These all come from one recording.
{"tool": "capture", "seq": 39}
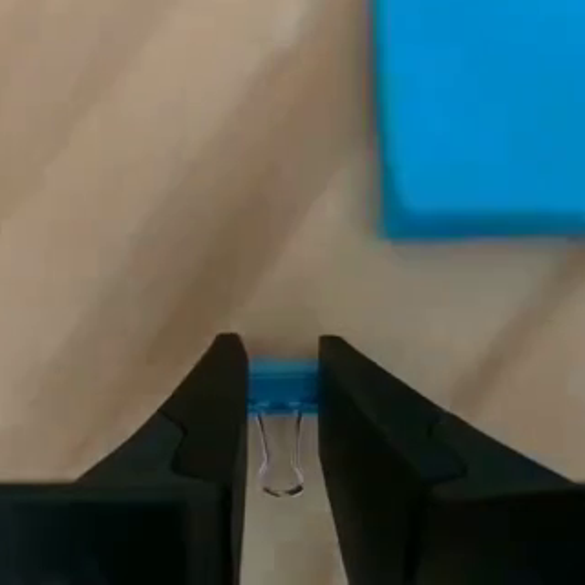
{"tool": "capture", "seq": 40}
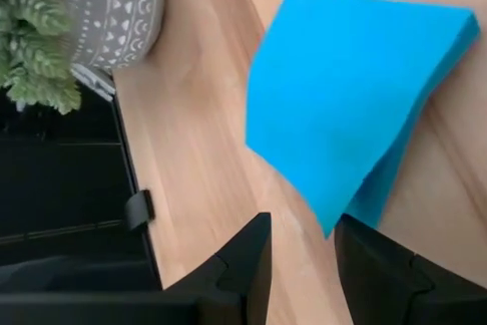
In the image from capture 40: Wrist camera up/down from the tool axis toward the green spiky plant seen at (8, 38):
up
